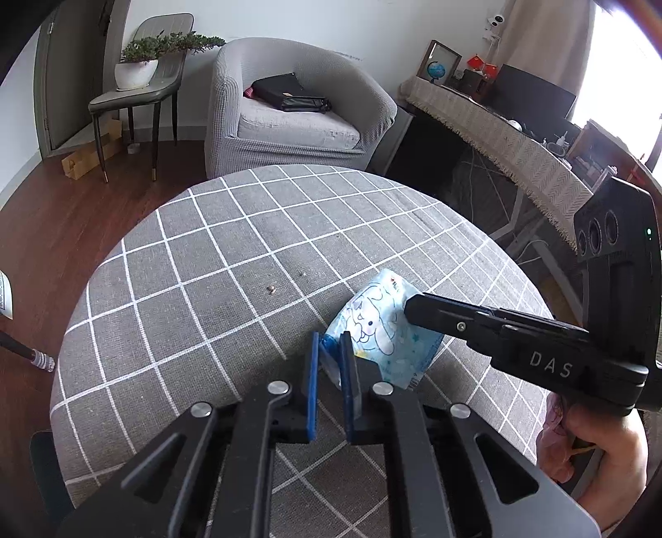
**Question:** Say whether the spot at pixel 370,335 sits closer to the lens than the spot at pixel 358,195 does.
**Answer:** yes

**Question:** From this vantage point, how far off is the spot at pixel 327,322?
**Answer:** 5.9 inches

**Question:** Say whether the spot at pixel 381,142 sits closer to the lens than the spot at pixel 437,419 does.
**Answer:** no

